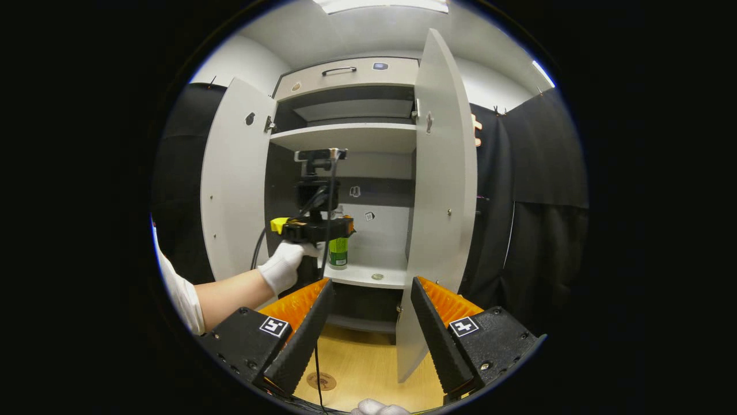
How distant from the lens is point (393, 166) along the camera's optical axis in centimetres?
67.2

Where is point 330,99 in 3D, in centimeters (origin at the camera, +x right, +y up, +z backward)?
(-13.8, 49.1, -44.9)

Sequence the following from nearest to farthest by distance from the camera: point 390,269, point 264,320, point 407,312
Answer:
point 264,320
point 407,312
point 390,269

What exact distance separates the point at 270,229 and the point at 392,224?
0.480m

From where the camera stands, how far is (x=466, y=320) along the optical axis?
0.068m

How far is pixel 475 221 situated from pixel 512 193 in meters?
0.410

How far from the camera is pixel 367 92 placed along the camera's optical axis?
40.3 centimetres

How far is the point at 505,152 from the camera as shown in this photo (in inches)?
32.25

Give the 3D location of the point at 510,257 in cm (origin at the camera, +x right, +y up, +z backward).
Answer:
(101.5, -29.3, -88.5)

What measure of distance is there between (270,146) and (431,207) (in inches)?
21.92

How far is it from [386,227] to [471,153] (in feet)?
1.919

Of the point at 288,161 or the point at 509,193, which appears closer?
the point at 288,161

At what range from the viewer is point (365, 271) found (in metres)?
0.527

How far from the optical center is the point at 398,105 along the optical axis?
48.5 cm

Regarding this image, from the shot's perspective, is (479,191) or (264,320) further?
(479,191)

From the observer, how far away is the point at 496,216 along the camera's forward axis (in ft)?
3.000

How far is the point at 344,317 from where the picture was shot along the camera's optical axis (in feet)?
1.692

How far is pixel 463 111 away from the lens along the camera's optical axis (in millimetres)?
136

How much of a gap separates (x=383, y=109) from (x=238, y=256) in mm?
767

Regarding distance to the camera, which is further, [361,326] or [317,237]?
[361,326]

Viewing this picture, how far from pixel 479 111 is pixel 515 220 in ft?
3.089

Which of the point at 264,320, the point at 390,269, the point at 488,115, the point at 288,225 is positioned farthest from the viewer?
the point at 488,115

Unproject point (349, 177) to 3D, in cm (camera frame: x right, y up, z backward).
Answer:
(-8.0, 20.5, -70.6)
